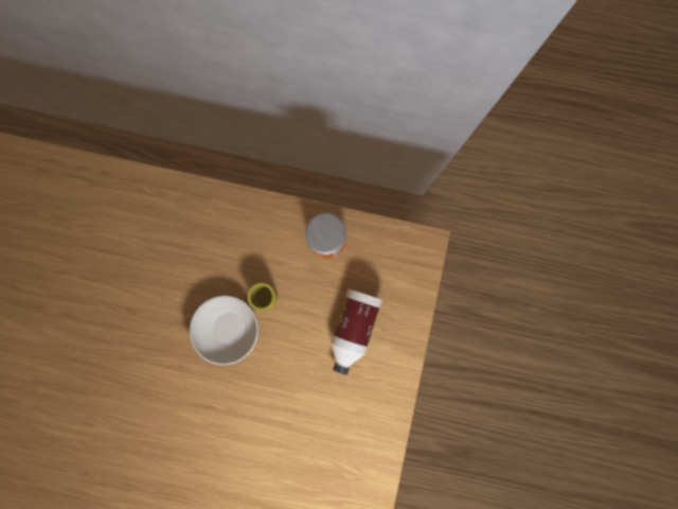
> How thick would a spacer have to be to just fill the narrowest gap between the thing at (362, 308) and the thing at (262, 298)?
12 centimetres.
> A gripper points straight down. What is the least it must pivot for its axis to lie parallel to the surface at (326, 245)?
89 deg.
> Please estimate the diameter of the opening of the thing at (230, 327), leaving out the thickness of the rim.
12 centimetres.
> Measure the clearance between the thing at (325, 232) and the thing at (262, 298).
10 centimetres.
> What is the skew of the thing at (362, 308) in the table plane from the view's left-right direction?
72 deg.
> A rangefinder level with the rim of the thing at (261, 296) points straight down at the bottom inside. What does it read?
5 centimetres.
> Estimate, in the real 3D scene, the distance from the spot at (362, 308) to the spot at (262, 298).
21 centimetres.
